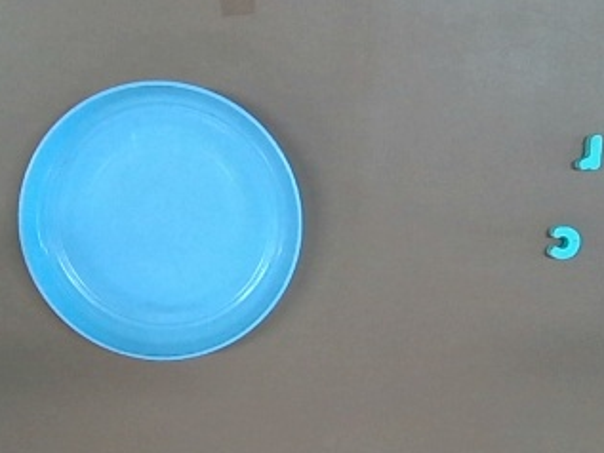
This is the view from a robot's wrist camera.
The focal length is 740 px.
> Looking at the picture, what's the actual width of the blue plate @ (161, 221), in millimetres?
199 millimetres
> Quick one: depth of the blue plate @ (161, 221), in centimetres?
54 centimetres
